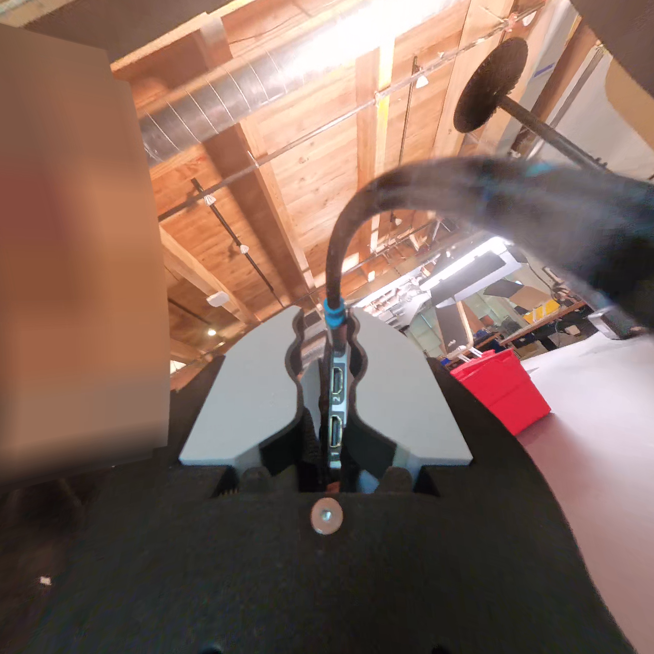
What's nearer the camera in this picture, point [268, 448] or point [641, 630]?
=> Point [268, 448]
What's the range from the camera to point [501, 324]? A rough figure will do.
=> About 16 feet
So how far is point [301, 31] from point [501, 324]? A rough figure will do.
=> About 16 feet
